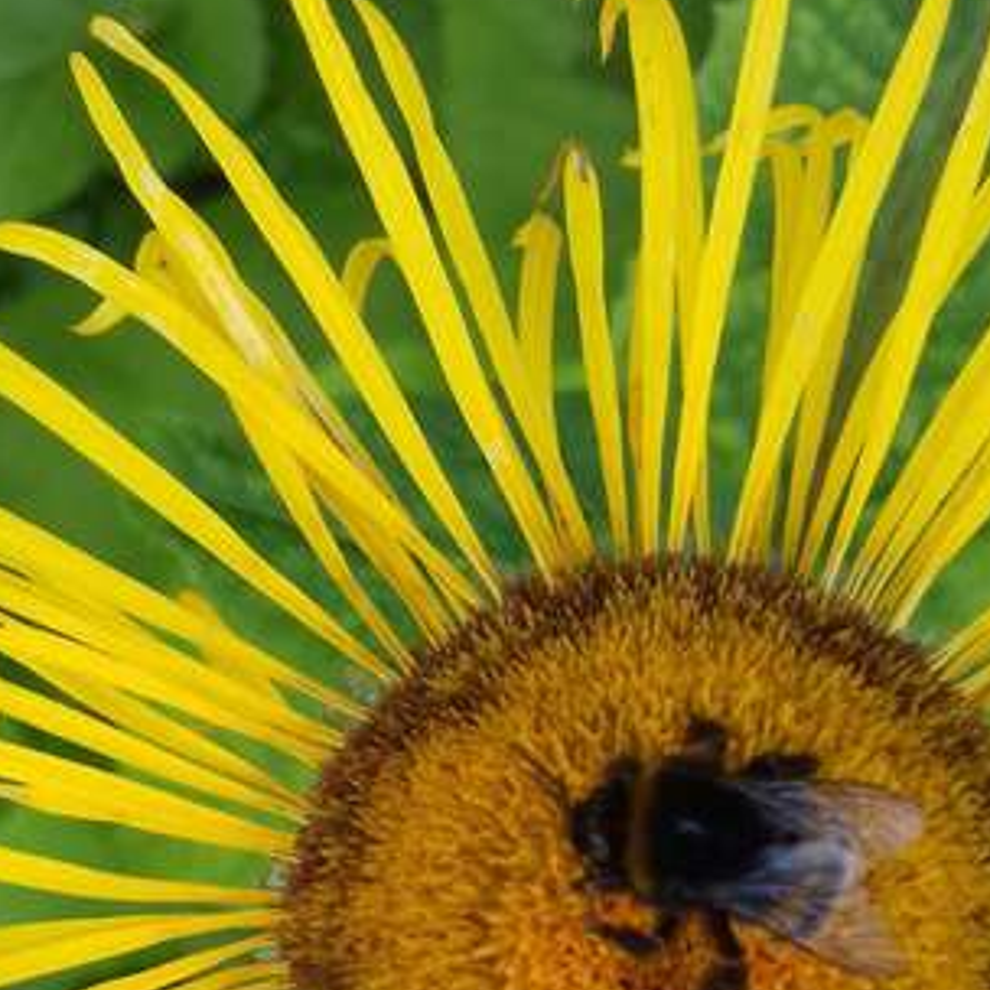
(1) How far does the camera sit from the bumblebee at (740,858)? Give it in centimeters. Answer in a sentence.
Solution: It's 18.2 centimeters away.
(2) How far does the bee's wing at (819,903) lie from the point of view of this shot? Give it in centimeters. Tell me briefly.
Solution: 18.0 centimeters, roughly.
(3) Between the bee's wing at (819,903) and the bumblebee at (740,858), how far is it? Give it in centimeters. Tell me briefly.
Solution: 0.5 centimeters or so.
